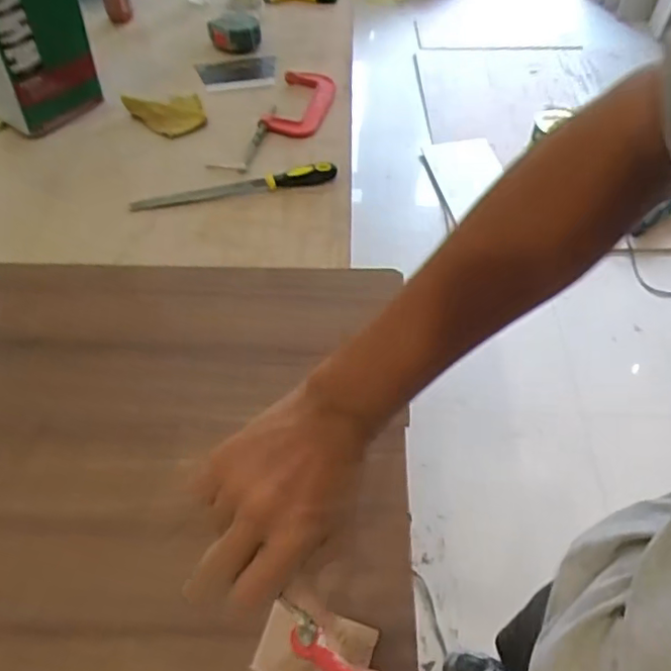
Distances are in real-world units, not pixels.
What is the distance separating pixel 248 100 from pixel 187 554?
2.490 ft

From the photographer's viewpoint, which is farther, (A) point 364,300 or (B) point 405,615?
(A) point 364,300

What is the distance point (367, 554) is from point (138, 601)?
20.5cm

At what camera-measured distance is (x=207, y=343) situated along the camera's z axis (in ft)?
2.287

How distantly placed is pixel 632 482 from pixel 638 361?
516mm

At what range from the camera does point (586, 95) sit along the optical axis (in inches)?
94.08

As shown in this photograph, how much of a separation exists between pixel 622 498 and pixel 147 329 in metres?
1.160

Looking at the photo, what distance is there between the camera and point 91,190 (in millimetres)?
855

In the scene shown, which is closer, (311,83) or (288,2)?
(311,83)

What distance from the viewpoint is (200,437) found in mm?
623

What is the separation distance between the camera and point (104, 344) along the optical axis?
2.284ft

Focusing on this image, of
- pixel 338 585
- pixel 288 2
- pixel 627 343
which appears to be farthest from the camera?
pixel 627 343

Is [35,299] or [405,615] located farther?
[35,299]

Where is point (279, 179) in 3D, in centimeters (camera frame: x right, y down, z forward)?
(-8.2, -22.9, 87.6)

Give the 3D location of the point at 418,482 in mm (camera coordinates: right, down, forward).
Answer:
(198, 349, 1420)

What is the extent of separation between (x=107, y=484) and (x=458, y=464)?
3.339 ft

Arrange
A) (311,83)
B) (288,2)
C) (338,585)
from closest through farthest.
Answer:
(338,585), (311,83), (288,2)

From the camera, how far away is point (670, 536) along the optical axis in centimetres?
36.8

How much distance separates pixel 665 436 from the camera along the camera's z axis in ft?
4.691

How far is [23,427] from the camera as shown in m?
0.622

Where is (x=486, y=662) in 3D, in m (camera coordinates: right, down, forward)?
(0.290, 0.627, 1.146)

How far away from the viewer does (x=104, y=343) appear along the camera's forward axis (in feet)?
2.287

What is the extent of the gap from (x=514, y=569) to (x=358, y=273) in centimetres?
87.5
